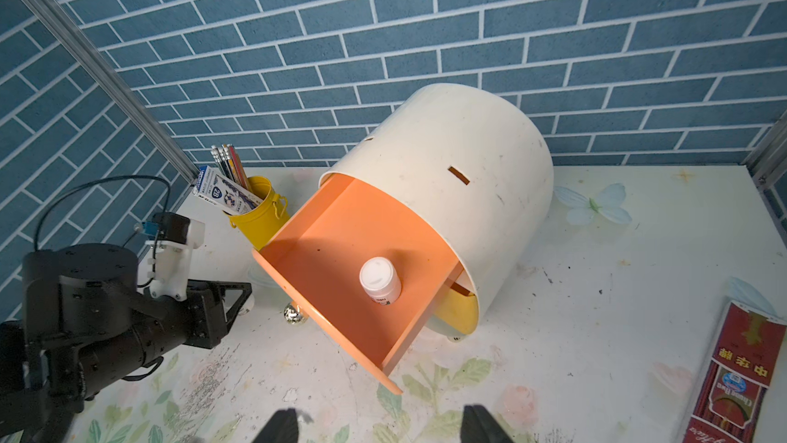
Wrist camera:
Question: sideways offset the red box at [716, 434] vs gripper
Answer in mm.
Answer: 357 right

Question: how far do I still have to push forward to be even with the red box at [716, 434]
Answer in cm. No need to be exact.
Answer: 14

